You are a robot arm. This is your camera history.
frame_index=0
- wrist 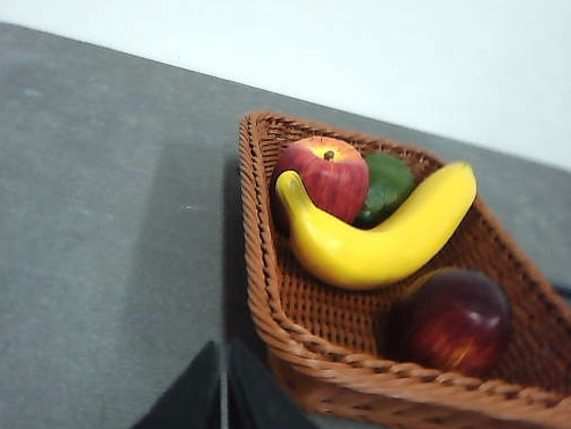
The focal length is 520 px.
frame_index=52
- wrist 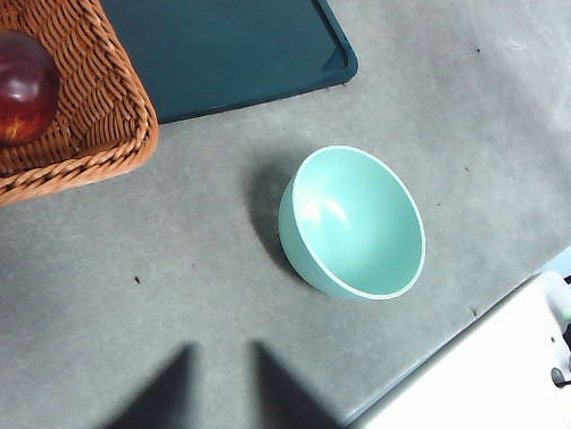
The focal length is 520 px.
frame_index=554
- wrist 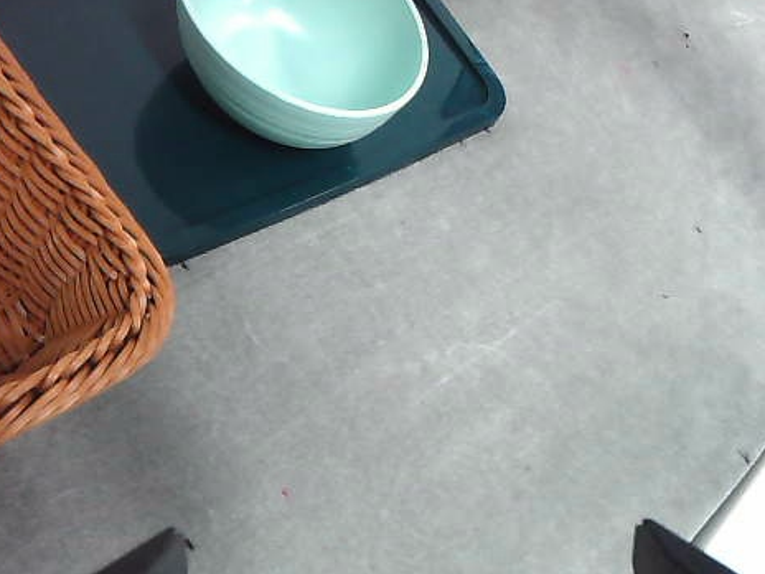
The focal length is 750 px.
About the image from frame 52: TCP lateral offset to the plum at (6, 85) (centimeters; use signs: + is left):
+11.7
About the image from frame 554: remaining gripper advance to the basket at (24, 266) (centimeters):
16.9
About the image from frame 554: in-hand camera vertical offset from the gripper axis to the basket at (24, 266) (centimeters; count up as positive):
+0.8
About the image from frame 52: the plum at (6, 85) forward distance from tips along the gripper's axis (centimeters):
18.0
